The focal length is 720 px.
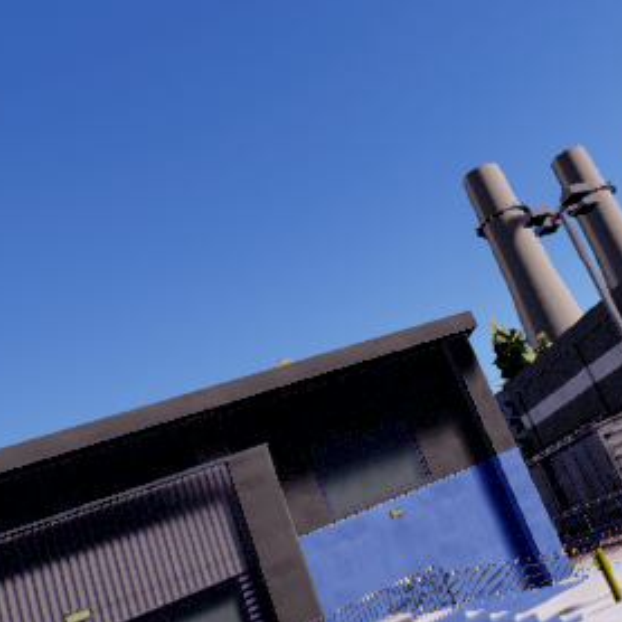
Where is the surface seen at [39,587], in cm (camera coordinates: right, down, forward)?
(-522, 559, 1617)

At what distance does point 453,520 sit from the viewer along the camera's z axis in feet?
84.5

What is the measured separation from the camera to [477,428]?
89.7 feet

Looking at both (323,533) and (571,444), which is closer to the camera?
(323,533)

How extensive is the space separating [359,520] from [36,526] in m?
11.9

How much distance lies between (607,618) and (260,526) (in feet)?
25.7

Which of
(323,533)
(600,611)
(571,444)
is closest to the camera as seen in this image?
(600,611)

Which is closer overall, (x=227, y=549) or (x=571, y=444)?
(x=227, y=549)

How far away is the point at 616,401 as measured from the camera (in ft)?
122

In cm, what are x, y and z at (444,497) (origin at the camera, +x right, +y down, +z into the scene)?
(506, 691, 2608)

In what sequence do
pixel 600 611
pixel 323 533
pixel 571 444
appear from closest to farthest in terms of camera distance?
pixel 600 611, pixel 323 533, pixel 571 444

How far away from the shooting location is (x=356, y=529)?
25.3 m

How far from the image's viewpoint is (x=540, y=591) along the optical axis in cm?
2161

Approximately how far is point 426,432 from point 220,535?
39.4ft

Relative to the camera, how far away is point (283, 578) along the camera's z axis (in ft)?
53.9

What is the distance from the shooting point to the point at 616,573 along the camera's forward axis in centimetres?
2004

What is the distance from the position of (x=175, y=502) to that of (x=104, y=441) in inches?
334

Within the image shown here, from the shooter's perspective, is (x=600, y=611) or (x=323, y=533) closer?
(x=600, y=611)

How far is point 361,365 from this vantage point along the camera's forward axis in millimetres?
27342

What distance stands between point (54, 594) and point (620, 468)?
943 inches

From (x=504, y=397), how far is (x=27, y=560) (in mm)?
44938

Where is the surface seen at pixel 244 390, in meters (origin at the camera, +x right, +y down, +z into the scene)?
(-1.98, 2.74, 25.96)

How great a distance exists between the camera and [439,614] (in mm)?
15757
